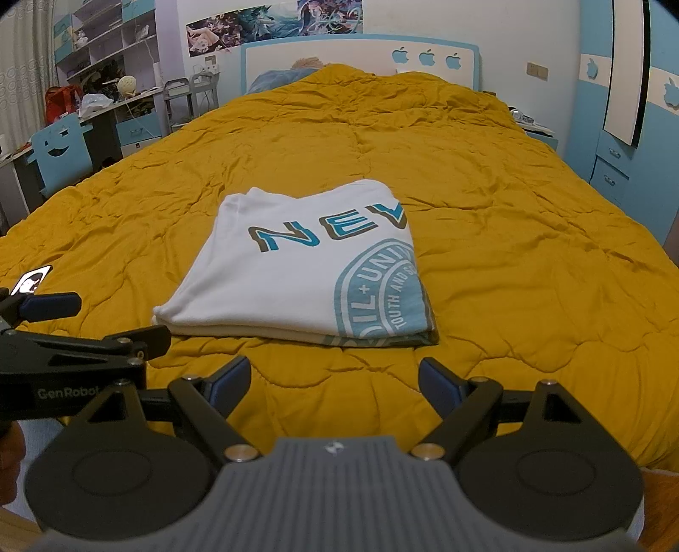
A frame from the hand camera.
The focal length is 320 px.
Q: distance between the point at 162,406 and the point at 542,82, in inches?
The point at 542,82 lies at a distance from the point at 162,406 of about 95.9 inches.

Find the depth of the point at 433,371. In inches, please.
The z-distance from the camera to the point at 433,371 is 4.2 inches.

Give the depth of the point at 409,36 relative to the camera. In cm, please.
From where the picture was taken, the point at 409,36 is about 145.8 centimeters away.

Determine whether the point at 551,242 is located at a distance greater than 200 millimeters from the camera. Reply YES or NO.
YES

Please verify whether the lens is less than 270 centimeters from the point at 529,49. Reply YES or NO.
YES

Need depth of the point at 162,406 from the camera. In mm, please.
The distance between the lens and the point at 162,406 is 75 millimeters.

